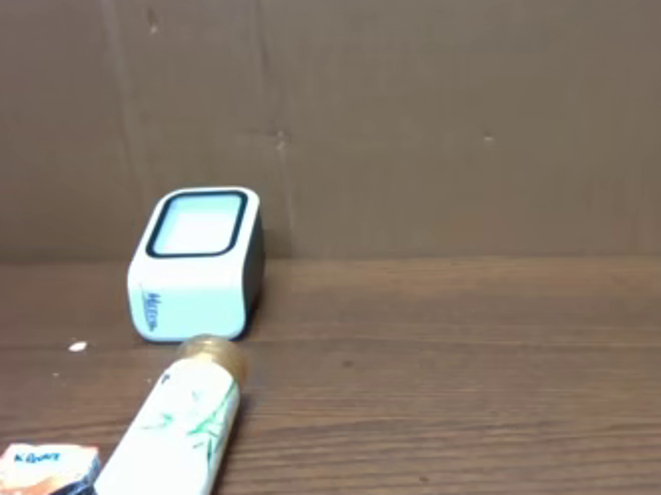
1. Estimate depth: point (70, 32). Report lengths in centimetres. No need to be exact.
Depth: 63 centimetres.
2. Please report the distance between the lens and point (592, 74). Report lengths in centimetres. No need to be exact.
I'd estimate 54 centimetres.
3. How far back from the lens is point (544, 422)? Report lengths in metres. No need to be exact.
It's 0.39 metres away.
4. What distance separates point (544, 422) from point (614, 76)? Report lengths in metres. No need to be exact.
Estimated: 0.32 metres.
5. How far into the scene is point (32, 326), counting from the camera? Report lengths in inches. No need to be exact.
23 inches or so.
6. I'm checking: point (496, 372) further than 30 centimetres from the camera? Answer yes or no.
yes
